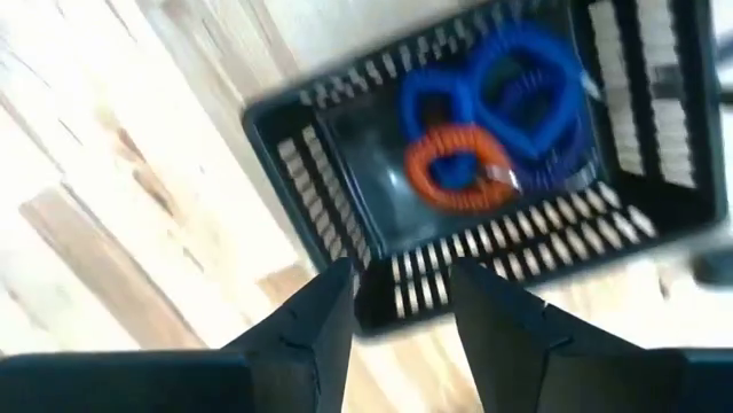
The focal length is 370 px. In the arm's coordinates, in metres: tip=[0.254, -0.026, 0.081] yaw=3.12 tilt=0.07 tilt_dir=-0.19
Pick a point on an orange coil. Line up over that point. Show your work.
Orange coil: at (449, 139)
Going straight down, the gripper lands at: (406, 182)
Error right in the image ≈ 0.016 m
Error up in the image ≈ 0.027 m
Image right, in the arm's axes = (cos(yaw), sin(yaw)) = (cos(3.12), sin(3.12)) = (-1.000, 0.022)
Image up, in the arm's axes = (-sin(yaw), cos(yaw)) = (-0.022, -1.000)
Move = error right × image right + error up × image up = 0.016 × (-1.000, 0.022) + 0.027 × (-0.022, -1.000) = (-0.017, -0.027) m
New position = tip + move = (0.254, -0.026) + (-0.017, -0.027) = (0.237, -0.053) m
Length of the move = √((-0.017)² + (-0.027)²) = 0.032 m
Already lined up (within 0.02 m)? 0.032 ≥ 0.02, so no
